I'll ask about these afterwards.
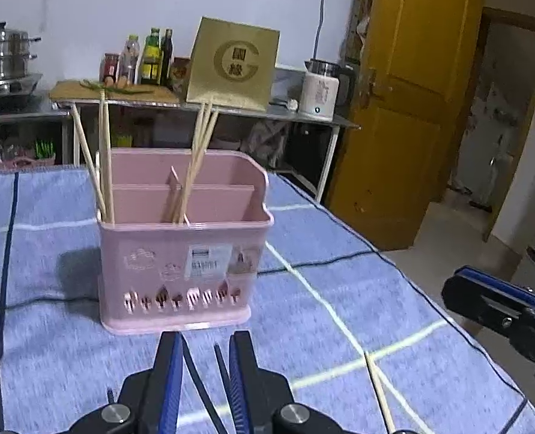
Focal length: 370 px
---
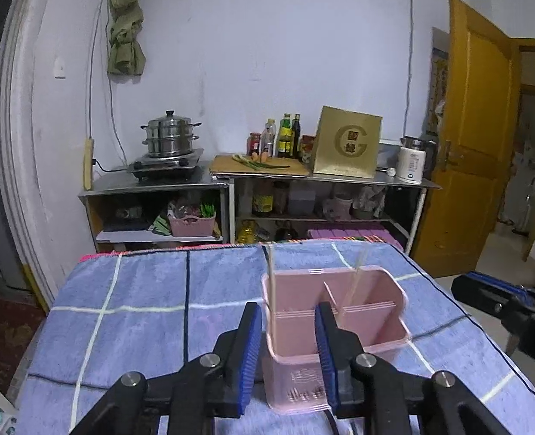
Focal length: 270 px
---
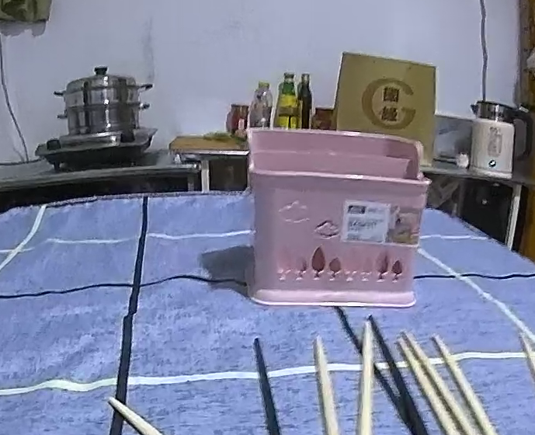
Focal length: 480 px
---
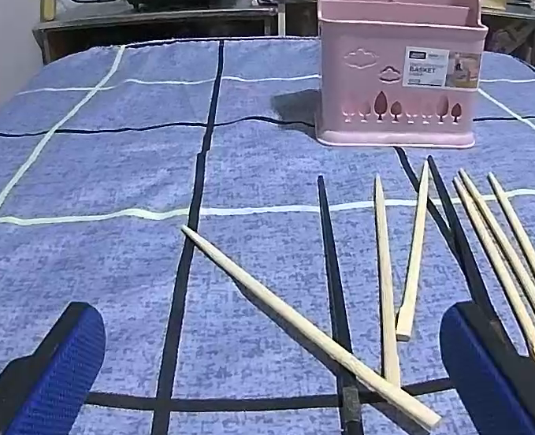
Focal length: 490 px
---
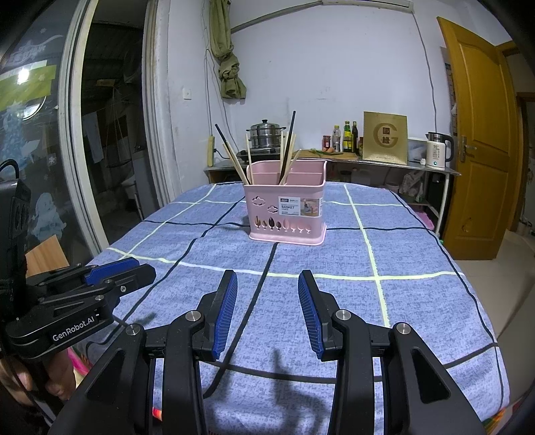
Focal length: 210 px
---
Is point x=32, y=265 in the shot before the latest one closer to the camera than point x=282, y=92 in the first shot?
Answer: Yes
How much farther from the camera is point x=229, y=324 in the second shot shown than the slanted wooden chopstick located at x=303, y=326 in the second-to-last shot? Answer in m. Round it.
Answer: 0.15
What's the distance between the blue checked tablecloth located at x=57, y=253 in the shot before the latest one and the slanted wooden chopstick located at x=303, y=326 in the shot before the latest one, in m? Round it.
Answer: 0.16
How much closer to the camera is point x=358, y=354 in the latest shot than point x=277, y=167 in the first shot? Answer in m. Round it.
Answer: 1.74
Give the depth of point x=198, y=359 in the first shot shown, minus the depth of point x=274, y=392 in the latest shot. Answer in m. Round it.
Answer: 0.15
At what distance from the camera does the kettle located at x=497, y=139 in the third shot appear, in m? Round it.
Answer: 1.38
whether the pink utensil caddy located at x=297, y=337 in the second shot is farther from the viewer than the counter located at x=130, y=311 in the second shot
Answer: No
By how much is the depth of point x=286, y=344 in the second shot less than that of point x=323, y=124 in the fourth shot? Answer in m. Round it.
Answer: 0.17
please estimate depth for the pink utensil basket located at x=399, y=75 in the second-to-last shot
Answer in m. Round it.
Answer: 0.38
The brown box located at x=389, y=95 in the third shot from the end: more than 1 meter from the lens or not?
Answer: Yes
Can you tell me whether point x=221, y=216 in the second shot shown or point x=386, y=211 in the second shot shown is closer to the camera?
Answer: point x=221, y=216 in the second shot shown
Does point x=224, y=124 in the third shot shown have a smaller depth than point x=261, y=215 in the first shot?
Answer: No
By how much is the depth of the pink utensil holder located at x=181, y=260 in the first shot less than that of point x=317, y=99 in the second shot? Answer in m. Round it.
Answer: 1.16
